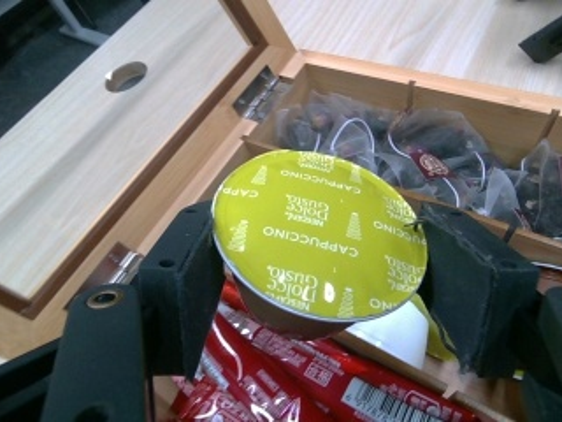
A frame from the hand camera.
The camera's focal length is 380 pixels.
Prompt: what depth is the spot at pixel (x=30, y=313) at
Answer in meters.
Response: 0.166 m

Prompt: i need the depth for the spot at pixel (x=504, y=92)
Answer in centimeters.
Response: 19.1 cm

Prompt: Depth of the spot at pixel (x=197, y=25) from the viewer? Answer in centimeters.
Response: 44.4 cm

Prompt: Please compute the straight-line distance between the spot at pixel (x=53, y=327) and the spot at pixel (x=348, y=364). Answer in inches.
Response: 5.2 in

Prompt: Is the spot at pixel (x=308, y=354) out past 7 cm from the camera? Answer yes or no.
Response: yes

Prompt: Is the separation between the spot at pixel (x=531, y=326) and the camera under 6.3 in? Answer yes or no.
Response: yes

